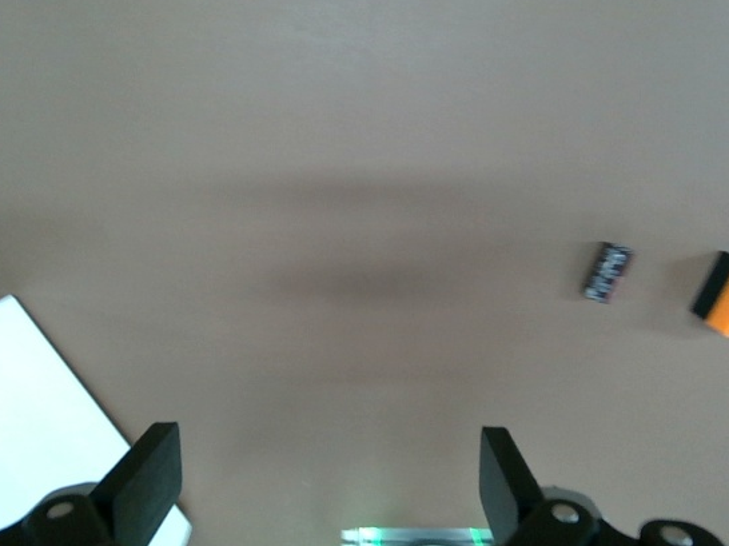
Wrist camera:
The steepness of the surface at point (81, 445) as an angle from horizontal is 90°.
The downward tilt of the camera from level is 70°.
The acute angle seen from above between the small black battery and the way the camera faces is 21°.
